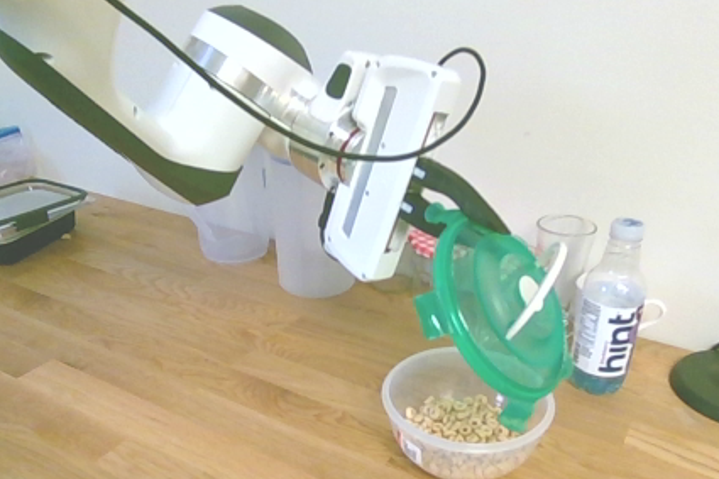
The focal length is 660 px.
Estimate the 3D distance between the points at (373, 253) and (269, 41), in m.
0.202
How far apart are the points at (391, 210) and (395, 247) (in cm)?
4.9
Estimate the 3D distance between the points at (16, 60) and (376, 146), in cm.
28.5
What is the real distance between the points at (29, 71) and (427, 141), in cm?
31.2
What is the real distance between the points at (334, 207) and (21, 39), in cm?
29.6
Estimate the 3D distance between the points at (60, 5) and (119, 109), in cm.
9.8
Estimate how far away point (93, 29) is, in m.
0.413
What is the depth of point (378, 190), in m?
0.590
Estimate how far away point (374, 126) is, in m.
0.584
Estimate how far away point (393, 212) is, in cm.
58.8
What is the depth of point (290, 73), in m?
0.592
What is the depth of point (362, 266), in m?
0.617
